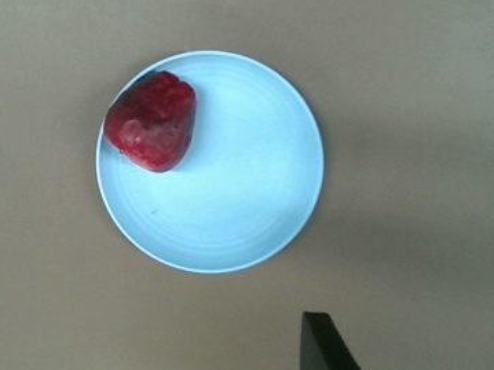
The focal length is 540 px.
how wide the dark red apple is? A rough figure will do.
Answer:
0.07 metres
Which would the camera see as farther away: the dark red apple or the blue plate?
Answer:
the blue plate
